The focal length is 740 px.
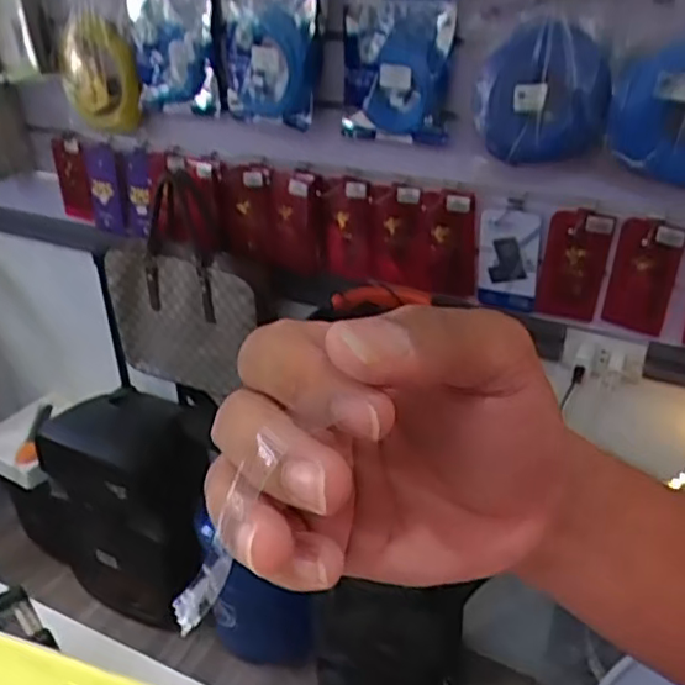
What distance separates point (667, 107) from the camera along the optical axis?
0.92 m

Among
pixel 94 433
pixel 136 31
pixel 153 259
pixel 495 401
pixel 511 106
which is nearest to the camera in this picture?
pixel 495 401

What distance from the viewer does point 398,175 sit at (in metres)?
1.06

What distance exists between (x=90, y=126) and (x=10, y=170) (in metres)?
0.23

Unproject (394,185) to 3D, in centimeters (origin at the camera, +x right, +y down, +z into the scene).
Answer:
(7.5, -22.8, 107.5)

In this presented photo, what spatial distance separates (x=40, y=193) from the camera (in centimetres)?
134.4

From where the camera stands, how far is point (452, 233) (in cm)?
108.3

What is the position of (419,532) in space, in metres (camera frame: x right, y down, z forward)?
(0.026, 0.063, 0.247)

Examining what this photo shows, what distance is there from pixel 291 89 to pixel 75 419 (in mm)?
833

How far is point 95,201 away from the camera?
131.2 centimetres

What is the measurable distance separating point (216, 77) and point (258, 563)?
960mm

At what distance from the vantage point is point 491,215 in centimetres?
106.2

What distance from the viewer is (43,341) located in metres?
1.66

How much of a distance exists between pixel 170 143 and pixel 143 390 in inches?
23.83

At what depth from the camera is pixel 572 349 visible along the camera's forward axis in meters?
1.16

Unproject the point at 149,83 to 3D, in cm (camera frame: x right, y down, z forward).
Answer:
(-28.5, -38.4, 109.0)

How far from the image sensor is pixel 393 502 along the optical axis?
0.807ft

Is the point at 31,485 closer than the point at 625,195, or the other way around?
the point at 625,195

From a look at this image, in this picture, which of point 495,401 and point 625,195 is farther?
point 625,195

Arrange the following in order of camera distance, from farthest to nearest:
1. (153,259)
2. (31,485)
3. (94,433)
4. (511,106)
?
(31,485)
(94,433)
(153,259)
(511,106)

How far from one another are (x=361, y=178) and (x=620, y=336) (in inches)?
17.70

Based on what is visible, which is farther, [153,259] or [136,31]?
[153,259]

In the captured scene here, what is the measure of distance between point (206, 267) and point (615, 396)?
2.187 feet
